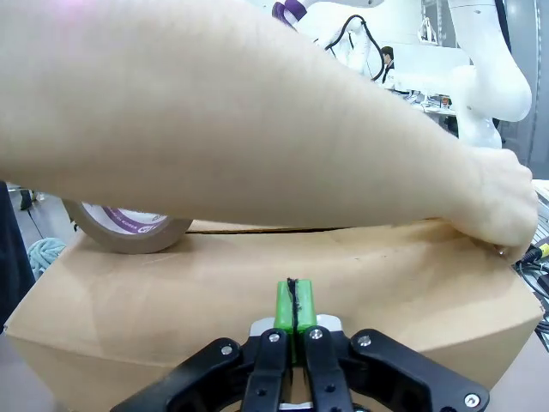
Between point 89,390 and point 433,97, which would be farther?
point 433,97

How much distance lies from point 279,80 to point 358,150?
4.4 centimetres

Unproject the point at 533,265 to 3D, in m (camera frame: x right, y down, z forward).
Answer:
(0.558, 0.118, 0.491)

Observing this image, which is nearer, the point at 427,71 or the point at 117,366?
the point at 117,366

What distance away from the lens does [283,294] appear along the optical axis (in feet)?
0.460

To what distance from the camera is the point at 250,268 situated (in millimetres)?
196

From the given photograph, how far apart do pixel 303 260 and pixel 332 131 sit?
10.7 centimetres

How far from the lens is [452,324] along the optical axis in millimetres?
141

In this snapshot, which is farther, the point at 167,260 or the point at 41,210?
the point at 41,210

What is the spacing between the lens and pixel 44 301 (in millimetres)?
163

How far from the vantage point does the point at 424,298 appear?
0.528ft

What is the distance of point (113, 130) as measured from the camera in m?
0.093

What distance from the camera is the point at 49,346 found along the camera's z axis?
0.134 meters

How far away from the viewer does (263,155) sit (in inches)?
4.39

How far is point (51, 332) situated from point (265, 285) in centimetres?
13.6

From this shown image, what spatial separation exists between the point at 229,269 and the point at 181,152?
110mm

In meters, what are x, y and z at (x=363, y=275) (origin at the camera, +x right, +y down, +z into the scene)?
(0.056, 0.040, 0.185)
